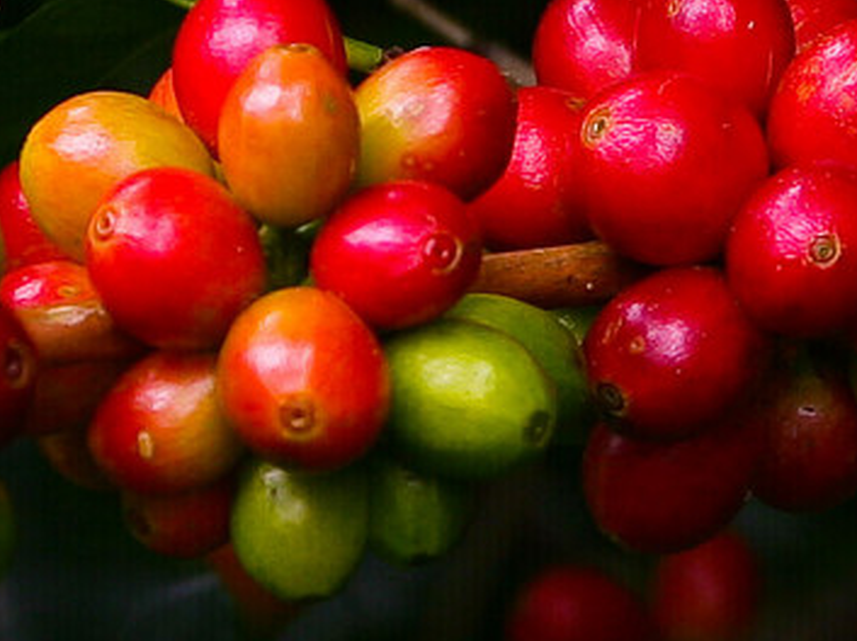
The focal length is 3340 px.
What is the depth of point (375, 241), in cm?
23.2
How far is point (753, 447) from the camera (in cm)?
24.7
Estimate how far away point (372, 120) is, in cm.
24.2
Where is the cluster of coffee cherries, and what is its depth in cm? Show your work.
Location: (280, 297)
Opposite edges: (188, 10), (372, 554)
Apparent size = sqrt((372 - 188)^2 + (554 - 10)^2) = 574 px
Actual size: about 4.1 cm
Distance from the camera = focal length * actual size / apparent size = 3340 * 4.1 / 574 = 23.9 cm
